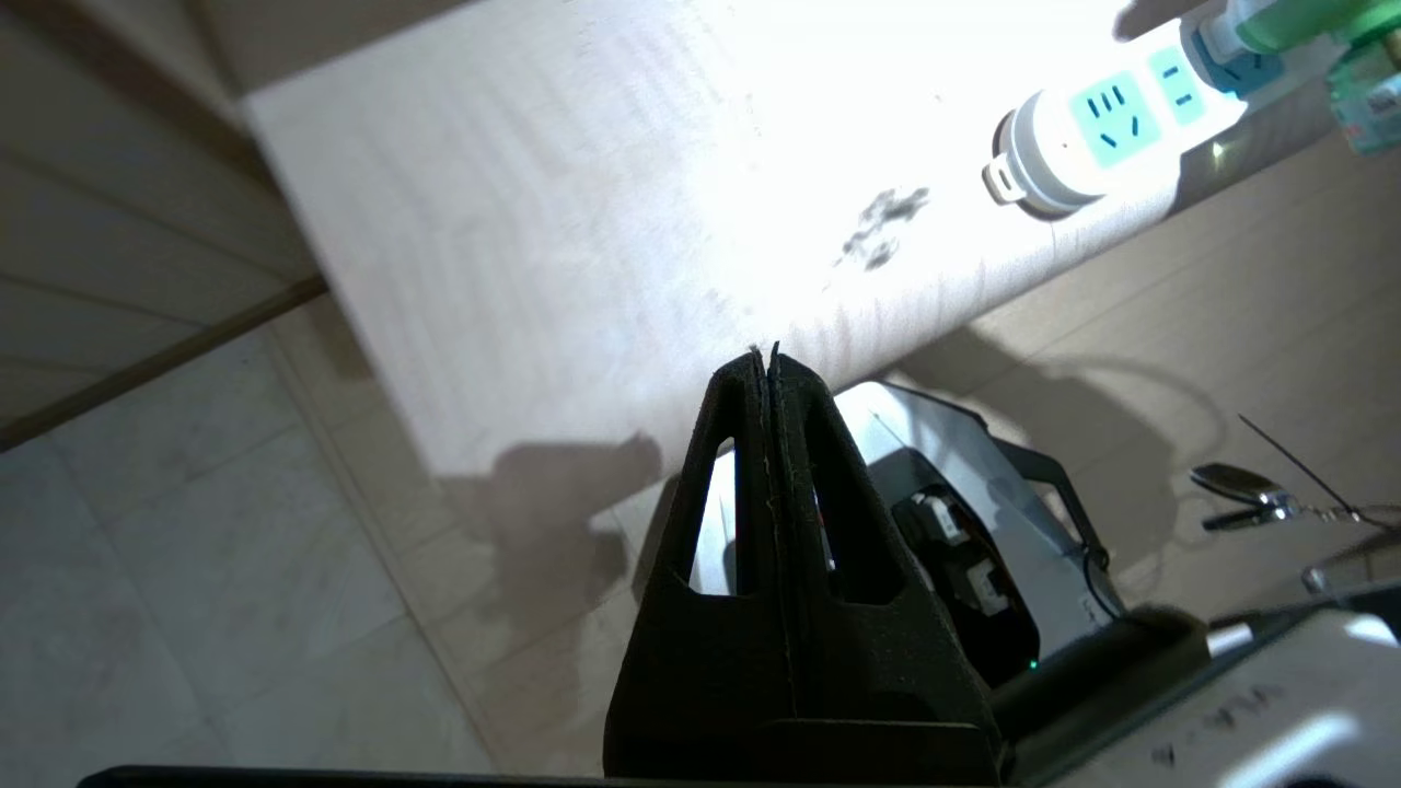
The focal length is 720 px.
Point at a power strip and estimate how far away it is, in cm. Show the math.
Location: (1097, 135)
Endpoints: (1124, 44), (1183, 151)
Apparent size = √((1183 − 1124)² + (151 − 44)²) = 122 px
True size ≈ 5.6 cm
Depth = focal length × true size ÷ apparent size = 720 × 5.6 ÷ 122 = 33.0 cm
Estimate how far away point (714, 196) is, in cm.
31.9
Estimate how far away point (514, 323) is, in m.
0.301
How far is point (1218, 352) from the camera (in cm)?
130.1
